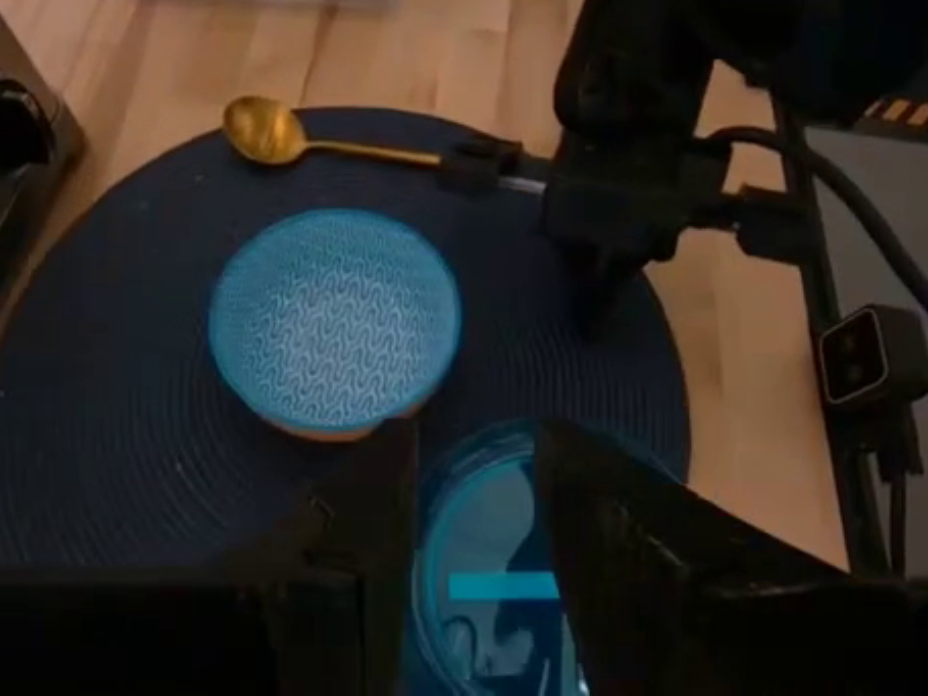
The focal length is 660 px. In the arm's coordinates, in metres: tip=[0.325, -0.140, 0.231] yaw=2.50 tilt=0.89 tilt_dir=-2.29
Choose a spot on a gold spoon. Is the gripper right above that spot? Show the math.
Gold spoon: at (264, 131)
Spot straight below the gripper: (402, 631)
Gap right in the image ~ -0.092 m
Gap up in the image ~ 0.280 m
Image right, in the arm's axes = (cos(yaw), sin(yaw)) = (cos(2.50), sin(2.50)) = (-0.801, 0.598)
Image up, in the arm's axes = (-sin(yaw), cos(yaw)) = (-0.598, -0.801)
Move = gap right * image right + gap up * image up = -0.092 * (-0.801, 0.598) + 0.280 * (-0.598, -0.801) = (-0.094, -0.279) m
Goal = tip + move = (0.325, -0.140) + (-0.094, -0.279) = (0.231, -0.419) m
Distance to move = sqrt((-0.094)**2 + (-0.279)**2) = 0.294 m
Lined up (within 0.02 m)? 0.294 >= 0.02, so no
